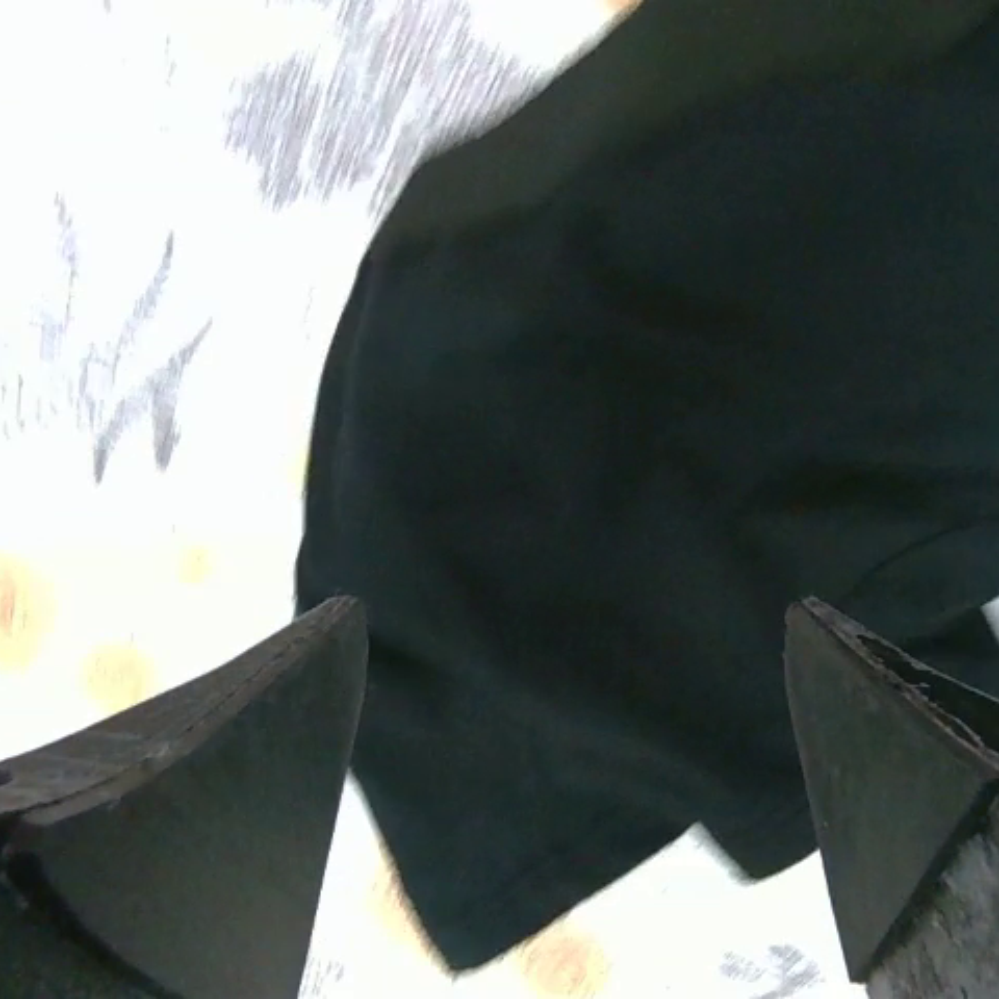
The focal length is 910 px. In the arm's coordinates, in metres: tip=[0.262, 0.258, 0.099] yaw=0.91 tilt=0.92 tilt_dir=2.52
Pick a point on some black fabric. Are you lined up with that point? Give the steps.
Black fabric: pixel (843, 359)
Going straight down, the gripper lands at: (594, 585)
Offset right in the image ≈ 0.066 m
Offset up in the image ≈ 0.060 m
Image right, in the arm's axes = (cos(yaw), sin(yaw)) = (cos(0.91), sin(0.91)) = (0.614, 0.790)
Image up, in the arm's axes = (-sin(yaw), cos(yaw)) = (-0.790, 0.614)
Move = offset right × image right + offset up × image up = 0.066 × (0.614, 0.790) + 0.060 × (-0.790, 0.614) = (-0.007, 0.089) m
New position = tip + move = (0.262, 0.258) + (-0.007, 0.089) = (0.255, 0.347) m
Distance to move = √((-0.007)² + 0.089²) = 0.089 m
Lined up (within 0.02 m)? 0.089 ≥ 0.02, so no
